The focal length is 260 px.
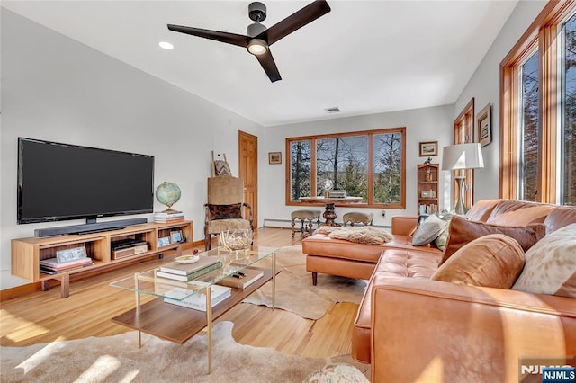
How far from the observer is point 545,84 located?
1.95m

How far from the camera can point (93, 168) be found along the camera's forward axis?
2.86 metres

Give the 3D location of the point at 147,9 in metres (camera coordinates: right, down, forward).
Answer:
(-1.22, -1.58, 2.28)

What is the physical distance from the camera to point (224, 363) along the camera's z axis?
1.42 metres

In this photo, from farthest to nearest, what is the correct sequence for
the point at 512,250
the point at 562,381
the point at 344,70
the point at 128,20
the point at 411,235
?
1. the point at 344,70
2. the point at 411,235
3. the point at 128,20
4. the point at 512,250
5. the point at 562,381

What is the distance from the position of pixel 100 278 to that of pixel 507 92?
15.0ft

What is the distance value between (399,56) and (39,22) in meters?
3.72

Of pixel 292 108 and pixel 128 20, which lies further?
pixel 292 108

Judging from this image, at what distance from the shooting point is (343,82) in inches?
151

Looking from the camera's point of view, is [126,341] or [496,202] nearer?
[126,341]

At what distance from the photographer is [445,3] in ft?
7.26

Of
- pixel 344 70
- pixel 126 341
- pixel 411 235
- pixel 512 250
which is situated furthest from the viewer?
pixel 344 70

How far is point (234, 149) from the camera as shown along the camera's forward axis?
17.5ft

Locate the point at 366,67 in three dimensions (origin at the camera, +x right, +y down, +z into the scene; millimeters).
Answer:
(1017, -1598, 3393)

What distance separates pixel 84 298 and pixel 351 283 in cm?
244

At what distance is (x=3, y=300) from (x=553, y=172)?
4503 mm

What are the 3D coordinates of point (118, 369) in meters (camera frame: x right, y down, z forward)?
(-0.89, 0.93, 1.38)

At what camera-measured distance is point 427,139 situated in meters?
5.06

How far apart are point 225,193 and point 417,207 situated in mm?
3669

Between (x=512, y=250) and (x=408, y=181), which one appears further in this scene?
(x=408, y=181)

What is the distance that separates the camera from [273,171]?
6395 mm

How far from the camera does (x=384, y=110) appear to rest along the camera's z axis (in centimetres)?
526

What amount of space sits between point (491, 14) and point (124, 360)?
3.84m
